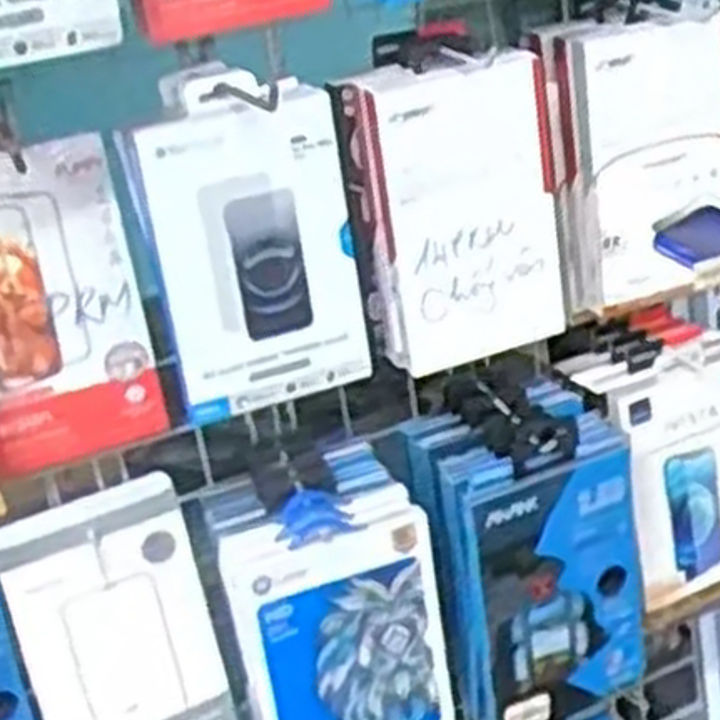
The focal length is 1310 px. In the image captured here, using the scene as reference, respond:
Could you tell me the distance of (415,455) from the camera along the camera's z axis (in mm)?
921

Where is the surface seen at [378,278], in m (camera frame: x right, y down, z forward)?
(0.012, -0.054, 0.864)

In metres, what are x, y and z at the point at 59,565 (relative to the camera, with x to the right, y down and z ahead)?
(-0.186, 0.127, 0.849)

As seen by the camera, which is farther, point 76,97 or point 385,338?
point 385,338

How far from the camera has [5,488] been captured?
863mm

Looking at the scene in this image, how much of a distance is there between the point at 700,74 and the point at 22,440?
0.50m

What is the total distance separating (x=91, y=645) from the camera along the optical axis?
859 mm

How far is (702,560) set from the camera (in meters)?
0.98

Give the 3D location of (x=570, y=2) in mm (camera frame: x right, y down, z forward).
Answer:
(146, -248, 885)

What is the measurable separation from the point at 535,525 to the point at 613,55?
12.30 inches

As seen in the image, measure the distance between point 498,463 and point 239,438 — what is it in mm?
181

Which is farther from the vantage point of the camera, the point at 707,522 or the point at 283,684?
the point at 707,522

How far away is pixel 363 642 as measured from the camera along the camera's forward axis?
864mm

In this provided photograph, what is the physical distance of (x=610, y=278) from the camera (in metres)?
0.90

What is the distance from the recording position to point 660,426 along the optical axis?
92.5 cm

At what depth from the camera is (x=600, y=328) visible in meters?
0.97

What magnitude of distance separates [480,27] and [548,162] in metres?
0.10

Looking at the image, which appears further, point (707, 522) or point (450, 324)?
point (707, 522)

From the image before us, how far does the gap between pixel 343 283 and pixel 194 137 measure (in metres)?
0.14

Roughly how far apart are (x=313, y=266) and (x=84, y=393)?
0.17 meters

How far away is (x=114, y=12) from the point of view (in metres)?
0.71
